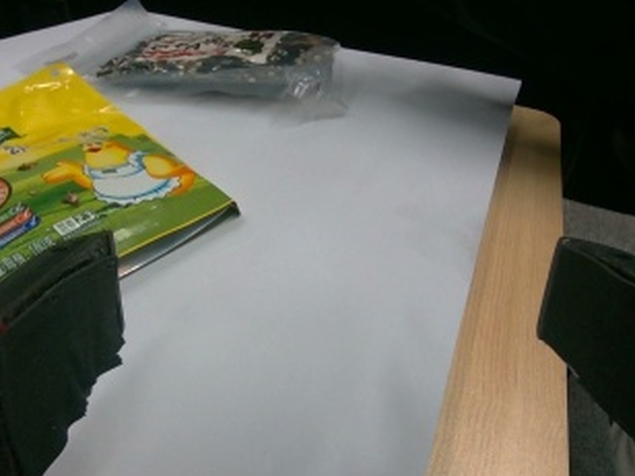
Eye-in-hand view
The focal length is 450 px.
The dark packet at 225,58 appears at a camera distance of 34.9 centimeters.
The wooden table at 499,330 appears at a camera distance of 21.6 centimeters.
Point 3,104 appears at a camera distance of 28.9 centimeters.
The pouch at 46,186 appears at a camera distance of 21.0 centimeters.
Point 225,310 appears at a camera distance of 19.0 centimeters.
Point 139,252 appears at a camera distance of 20.0 centimeters.
